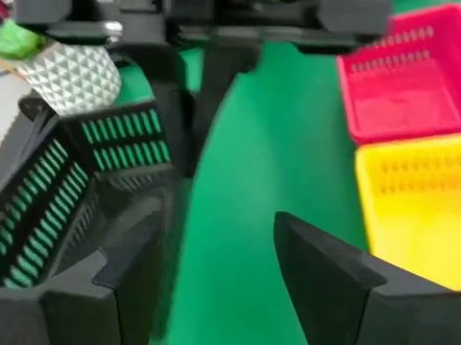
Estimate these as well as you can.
> How far left or right of the fingertips is the pink basket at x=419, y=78?
Around 23.6 centimetres right.
> camera to the pink basket distance pls
33.7 centimetres or so.
